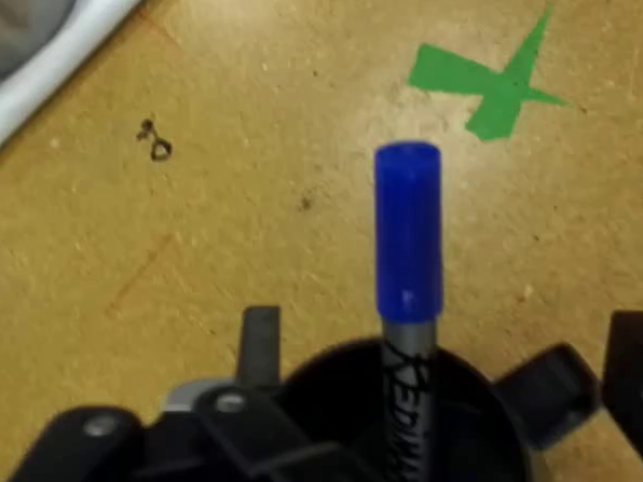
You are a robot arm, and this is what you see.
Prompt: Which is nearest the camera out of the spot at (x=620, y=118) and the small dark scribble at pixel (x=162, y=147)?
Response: the spot at (x=620, y=118)

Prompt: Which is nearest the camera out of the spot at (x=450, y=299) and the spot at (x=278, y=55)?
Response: the spot at (x=450, y=299)

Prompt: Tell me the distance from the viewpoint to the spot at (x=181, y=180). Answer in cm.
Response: ~40.1 cm

